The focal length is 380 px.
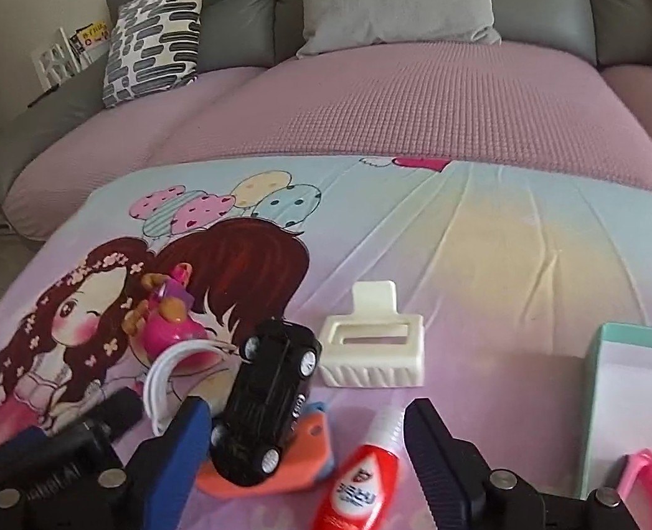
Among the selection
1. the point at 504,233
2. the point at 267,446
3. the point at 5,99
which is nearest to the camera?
the point at 267,446

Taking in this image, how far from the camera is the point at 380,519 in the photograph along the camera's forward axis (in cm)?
13.2

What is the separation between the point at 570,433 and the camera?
0.463ft

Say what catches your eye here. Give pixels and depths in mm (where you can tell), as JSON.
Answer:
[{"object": "white holder", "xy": [373, 349], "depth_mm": 171}, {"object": "black toy car", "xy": [266, 405], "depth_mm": 147}, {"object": "grey sofa", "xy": [533, 3]}]

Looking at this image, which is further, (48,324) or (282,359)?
(48,324)

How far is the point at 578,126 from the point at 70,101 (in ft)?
4.771

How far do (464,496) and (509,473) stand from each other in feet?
0.046

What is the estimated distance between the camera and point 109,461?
9.7 cm

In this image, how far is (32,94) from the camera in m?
1.458

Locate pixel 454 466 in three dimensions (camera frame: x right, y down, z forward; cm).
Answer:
(3.0, 4.6, 7.6)

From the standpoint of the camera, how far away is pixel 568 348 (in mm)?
171

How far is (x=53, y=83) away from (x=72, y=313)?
6.051 ft

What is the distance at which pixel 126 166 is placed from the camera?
0.620 m

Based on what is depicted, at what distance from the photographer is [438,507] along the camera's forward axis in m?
0.078

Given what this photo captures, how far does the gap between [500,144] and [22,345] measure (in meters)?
0.503

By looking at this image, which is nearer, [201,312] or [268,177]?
[201,312]

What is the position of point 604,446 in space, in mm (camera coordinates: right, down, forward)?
(131, 79, 127)

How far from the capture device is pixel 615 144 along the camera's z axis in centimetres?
31.3
